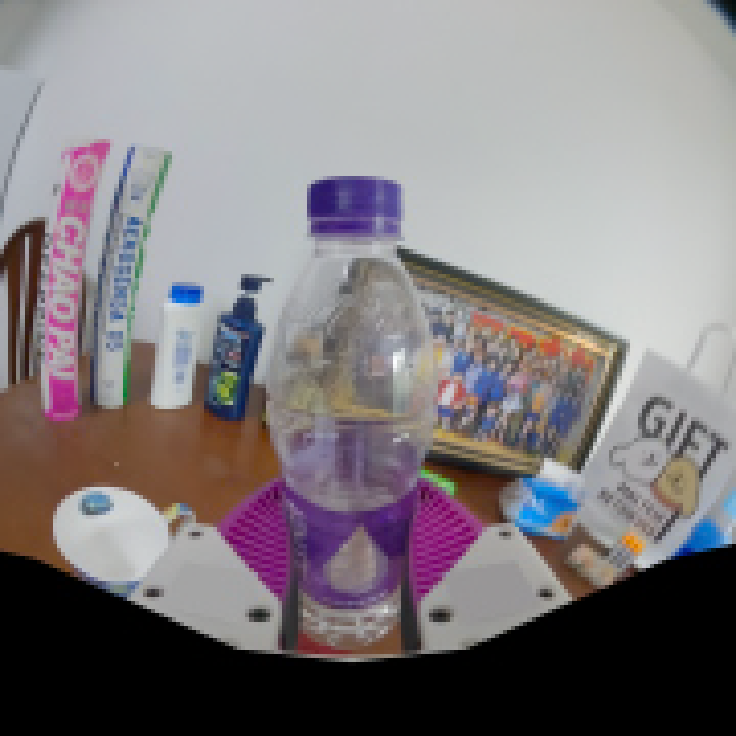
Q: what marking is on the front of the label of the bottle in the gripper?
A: There's a pale teardrop shape on it.
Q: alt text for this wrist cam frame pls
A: A gripper holds a clear plastic bottle in front of a brown table with tubes, toiletries and a framed group photo.
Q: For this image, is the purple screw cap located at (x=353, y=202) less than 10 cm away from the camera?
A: yes
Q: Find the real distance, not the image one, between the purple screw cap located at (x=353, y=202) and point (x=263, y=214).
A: 62.2 cm
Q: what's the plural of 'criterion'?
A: The plural of 'criterion' is 'criteria'.
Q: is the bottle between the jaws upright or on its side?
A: upright
